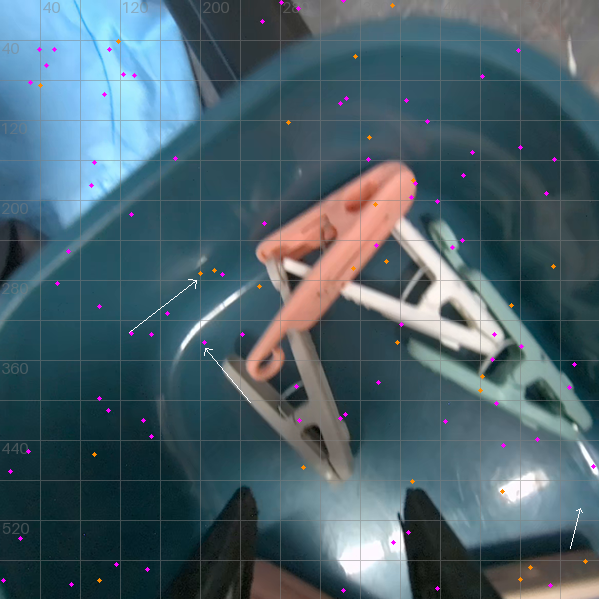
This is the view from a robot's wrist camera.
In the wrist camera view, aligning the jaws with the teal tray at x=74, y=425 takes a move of eight centimetres to the left and one centimetre up.
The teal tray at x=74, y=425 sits ten centimetres from the camera.
